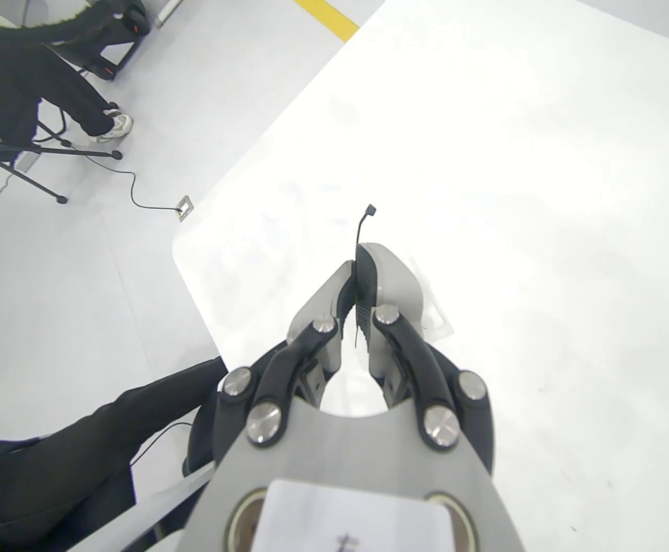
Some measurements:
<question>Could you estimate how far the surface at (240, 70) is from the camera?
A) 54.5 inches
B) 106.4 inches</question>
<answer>A</answer>
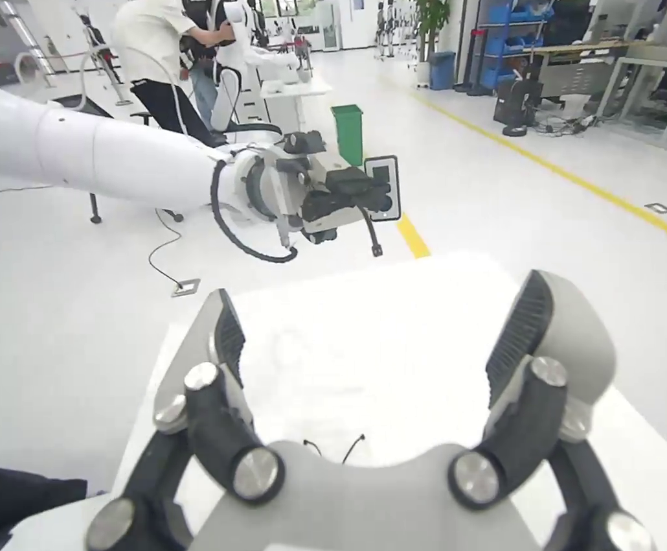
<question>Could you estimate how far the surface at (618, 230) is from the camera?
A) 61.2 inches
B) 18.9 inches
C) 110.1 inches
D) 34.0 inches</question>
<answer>A</answer>
